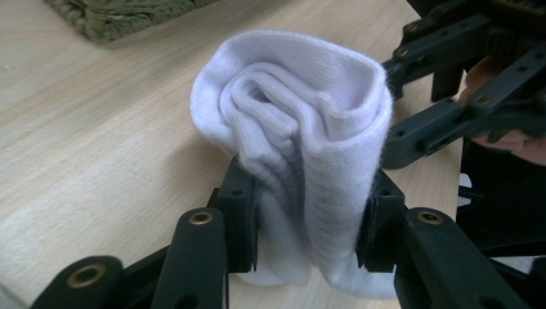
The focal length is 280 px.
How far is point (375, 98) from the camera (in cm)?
6.7
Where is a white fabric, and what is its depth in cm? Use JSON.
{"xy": [290, 104], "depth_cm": 7.8}
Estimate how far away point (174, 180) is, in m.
0.112
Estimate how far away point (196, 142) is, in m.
0.124
